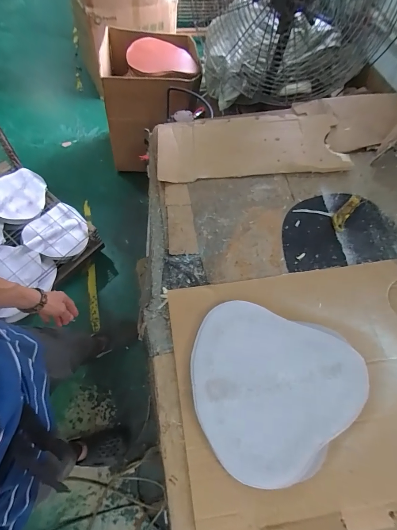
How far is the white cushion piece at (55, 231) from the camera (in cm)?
142.5
